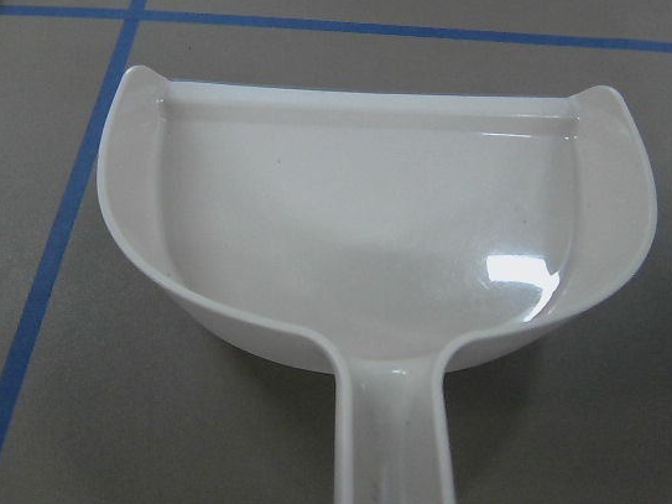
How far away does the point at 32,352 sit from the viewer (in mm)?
259

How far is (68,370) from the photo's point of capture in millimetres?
255

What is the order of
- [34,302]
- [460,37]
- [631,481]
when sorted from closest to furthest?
[631,481] → [34,302] → [460,37]

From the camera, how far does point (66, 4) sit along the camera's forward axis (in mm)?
381

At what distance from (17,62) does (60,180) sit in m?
0.100

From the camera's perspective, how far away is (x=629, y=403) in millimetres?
252

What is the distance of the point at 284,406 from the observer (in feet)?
0.816

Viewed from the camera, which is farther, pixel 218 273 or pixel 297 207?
pixel 297 207

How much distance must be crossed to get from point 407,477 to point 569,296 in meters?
0.120

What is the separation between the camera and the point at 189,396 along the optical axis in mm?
250

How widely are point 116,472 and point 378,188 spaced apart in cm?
16.4

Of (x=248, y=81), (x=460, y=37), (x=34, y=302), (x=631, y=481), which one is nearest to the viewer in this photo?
(x=631, y=481)

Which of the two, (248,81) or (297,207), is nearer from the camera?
(297,207)

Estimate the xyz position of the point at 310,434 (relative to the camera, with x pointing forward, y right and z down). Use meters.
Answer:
(0.243, -0.011, 0.077)

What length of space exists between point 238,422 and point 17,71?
25.5 centimetres

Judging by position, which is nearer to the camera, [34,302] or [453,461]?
[453,461]

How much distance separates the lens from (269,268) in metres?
0.254

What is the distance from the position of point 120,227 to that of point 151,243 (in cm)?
2.6

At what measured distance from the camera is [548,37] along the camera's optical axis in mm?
377

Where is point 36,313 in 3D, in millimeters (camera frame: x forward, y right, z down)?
(269, -138, 29)

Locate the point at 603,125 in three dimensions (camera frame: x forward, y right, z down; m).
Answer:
(0.256, 0.120, -0.057)

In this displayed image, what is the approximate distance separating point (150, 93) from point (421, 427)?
192 mm

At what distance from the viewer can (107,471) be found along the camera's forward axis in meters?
0.234
